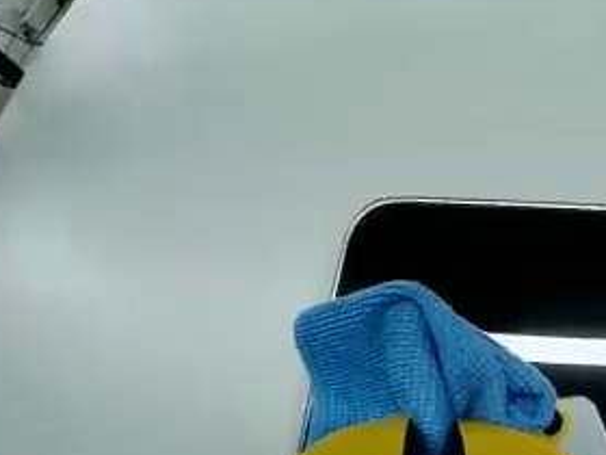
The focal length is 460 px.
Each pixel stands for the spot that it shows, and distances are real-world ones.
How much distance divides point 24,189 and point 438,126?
36.3cm

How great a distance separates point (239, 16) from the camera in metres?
0.298

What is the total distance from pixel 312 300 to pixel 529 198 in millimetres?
90

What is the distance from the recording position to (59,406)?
225 mm

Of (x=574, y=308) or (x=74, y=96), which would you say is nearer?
(x=574, y=308)

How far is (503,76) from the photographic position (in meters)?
0.175

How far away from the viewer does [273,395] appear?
0.542 feet

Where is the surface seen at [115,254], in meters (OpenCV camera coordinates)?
(-0.109, 0.016, 0.247)

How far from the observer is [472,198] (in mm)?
159

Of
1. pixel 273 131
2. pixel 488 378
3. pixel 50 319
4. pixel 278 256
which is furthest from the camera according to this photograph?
pixel 50 319

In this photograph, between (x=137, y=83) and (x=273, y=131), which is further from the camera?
(x=137, y=83)

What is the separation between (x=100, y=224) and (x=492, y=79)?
0.777ft

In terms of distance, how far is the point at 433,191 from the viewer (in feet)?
0.551

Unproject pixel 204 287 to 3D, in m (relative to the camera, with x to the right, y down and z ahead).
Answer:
(-0.045, 0.027, 0.203)

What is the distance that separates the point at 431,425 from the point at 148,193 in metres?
0.207

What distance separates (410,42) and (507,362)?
0.542 ft

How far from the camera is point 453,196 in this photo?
163 millimetres

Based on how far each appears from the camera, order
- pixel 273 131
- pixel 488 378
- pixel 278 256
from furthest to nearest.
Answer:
pixel 273 131
pixel 278 256
pixel 488 378

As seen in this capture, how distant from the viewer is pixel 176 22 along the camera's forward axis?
345 mm

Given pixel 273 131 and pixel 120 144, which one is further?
pixel 120 144

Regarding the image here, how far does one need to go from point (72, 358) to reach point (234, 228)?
0.131 meters

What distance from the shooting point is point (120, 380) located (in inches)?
8.18

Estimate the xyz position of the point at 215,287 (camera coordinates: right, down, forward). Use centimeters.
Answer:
(-4.0, 2.6, 20.0)
